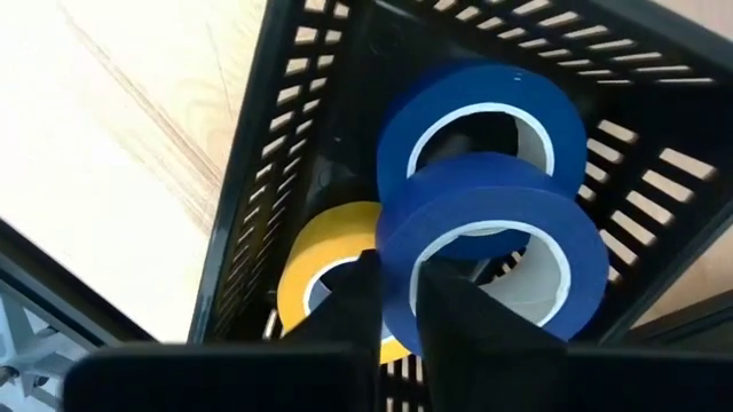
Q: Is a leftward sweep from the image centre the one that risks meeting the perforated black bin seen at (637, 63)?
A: No
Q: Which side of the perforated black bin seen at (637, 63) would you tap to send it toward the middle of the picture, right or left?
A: Right
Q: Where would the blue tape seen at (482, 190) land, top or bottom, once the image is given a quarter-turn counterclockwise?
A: Top
